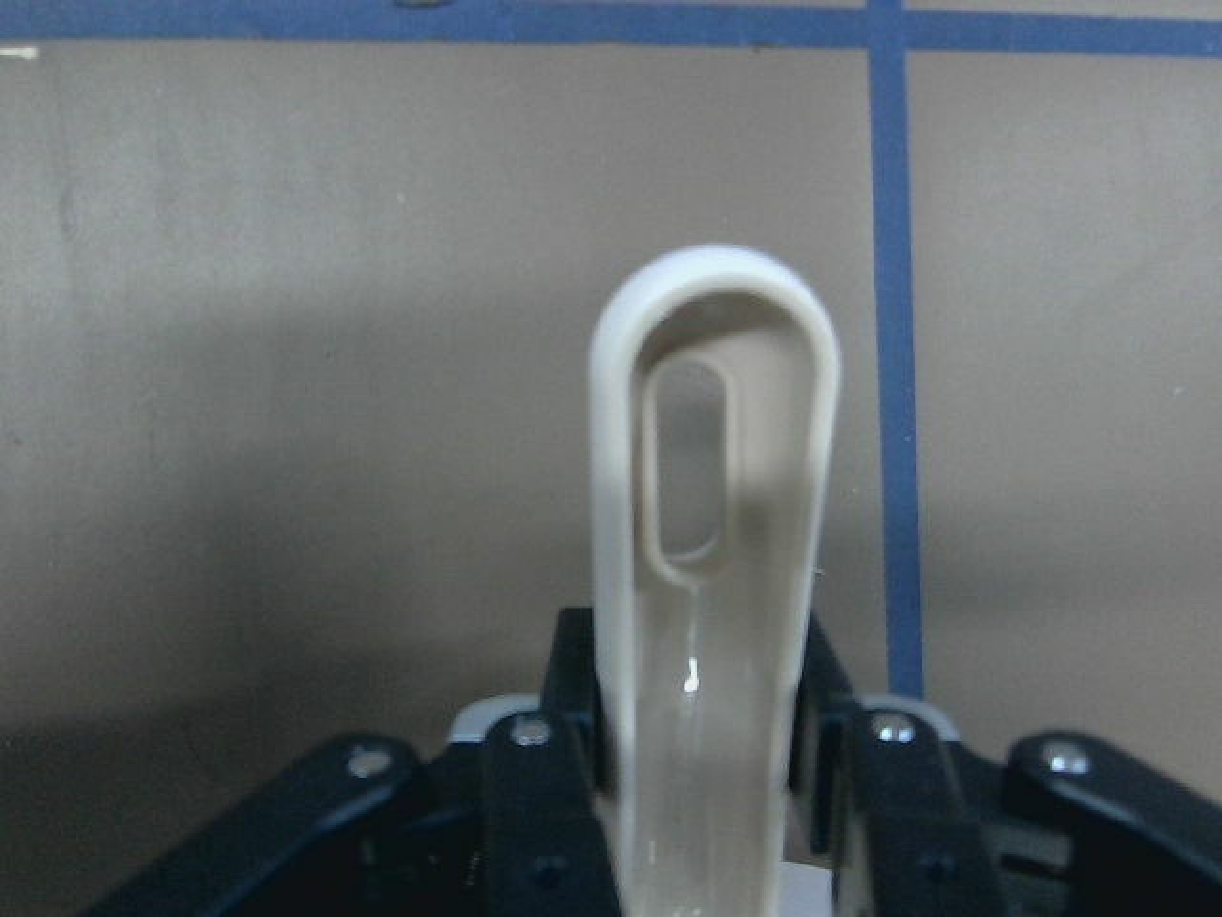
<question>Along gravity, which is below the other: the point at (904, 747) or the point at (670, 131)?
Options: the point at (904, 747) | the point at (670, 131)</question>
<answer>the point at (670, 131)</answer>
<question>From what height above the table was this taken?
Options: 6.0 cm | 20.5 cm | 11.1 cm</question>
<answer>20.5 cm</answer>
